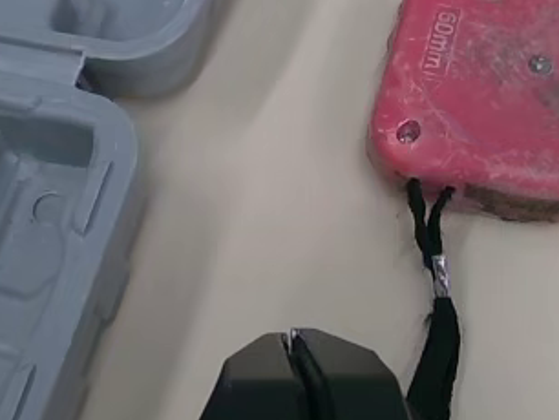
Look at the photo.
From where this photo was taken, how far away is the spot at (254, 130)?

166 millimetres

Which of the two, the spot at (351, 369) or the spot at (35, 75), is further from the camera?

the spot at (35, 75)

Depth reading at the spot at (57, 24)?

164 millimetres

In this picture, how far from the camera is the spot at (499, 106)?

149 millimetres

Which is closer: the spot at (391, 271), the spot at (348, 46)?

the spot at (391, 271)

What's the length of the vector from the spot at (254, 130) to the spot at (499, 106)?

52 millimetres

